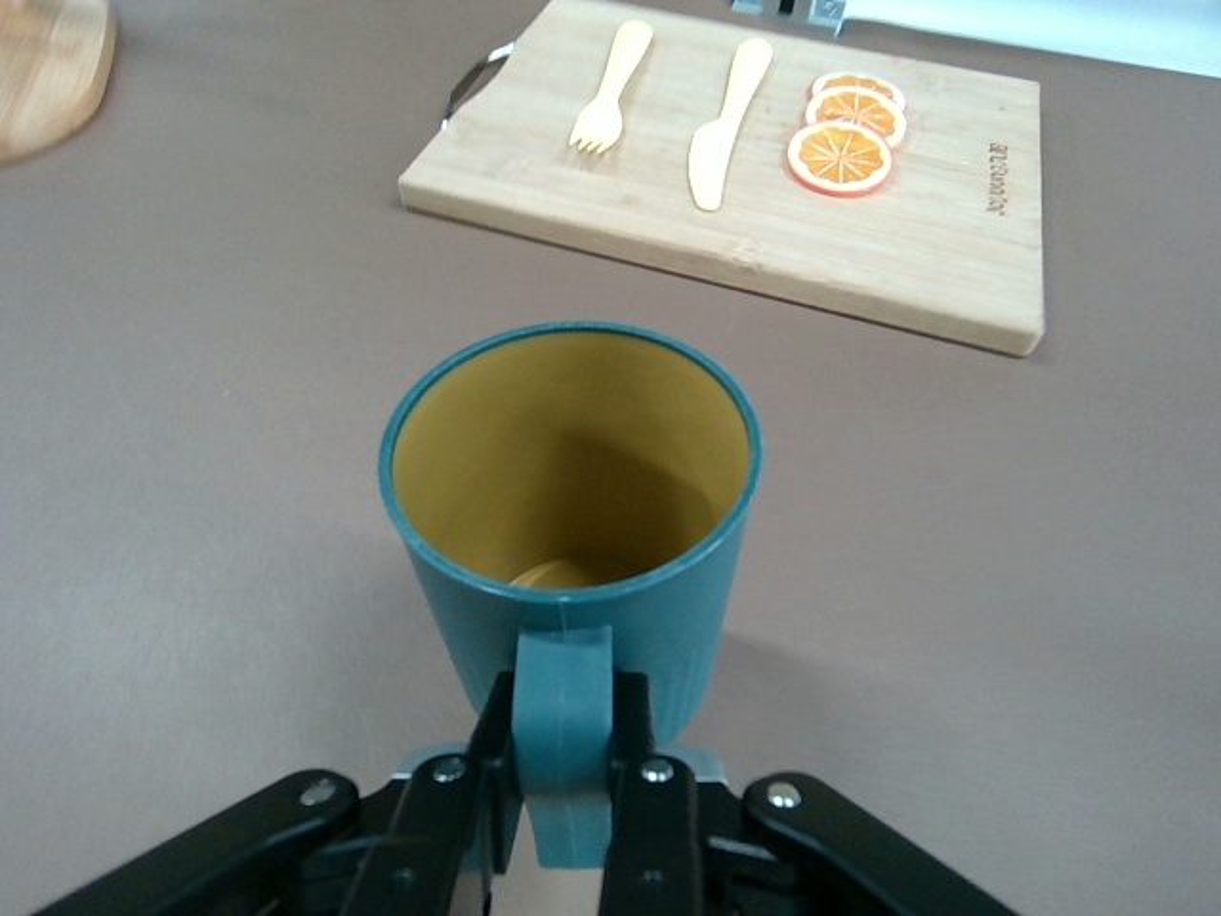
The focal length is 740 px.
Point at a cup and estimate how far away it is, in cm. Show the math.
Location: (569, 468)
Endpoints: (515, 331), (683, 725)
Size in pixels = sqrt((683 - 515)^2 + (725 - 331)^2) = 428 px
Real size: about 10.8 cm
Distance from the camera = focal length * real size / size in pixels = 740 * 10.8 / 428 = 18.7 cm
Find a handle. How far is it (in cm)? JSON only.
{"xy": [634, 37], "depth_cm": 46.8}
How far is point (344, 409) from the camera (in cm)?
32.0
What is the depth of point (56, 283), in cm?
36.0
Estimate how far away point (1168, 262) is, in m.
0.39
